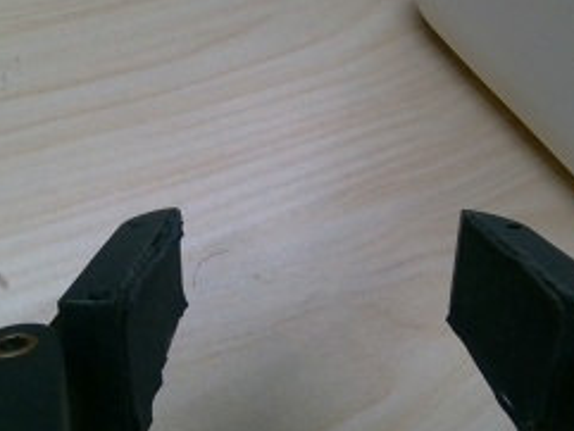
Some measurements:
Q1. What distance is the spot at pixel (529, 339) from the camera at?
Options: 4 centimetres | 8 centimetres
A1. 8 centimetres

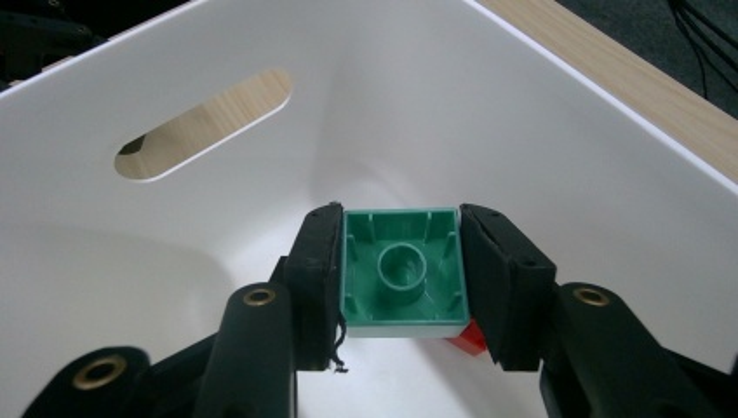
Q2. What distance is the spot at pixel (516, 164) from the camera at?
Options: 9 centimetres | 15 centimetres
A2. 15 centimetres

